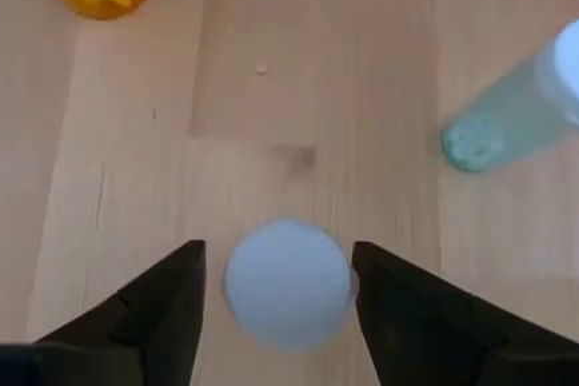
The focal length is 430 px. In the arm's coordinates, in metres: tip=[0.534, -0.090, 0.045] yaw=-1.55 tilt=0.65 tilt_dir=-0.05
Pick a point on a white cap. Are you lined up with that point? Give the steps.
White cap: pixel (290, 282)
Spot straight below the gripper: (278, 268)
Error right in the picture ≈ 0.002 m
Error up in the picture ≈ -0.004 m
Picture right, in the arm's axes = (cos(yaw), sin(yaw)) = (cos(-1.55), sin(-1.55)) = (0.021, -1.000)
Picture up, in the arm's axes = (-sin(yaw), cos(yaw)) = (1.000, 0.021)
Move = error right · picture right + error up · picture up = 0.002 · (0.021, -1.000) + (-0.004) · (1.000, 0.021) = (-0.004, -0.002) m
New position = tip + move = (0.534, -0.090) + (-0.004, -0.002) = (0.530, -0.092) m
Length of the move = √((-0.004)² + (-0.002)²) = 0.004 m
Lined up (within 0.02 m)? 0.004 < 0.02, so yes
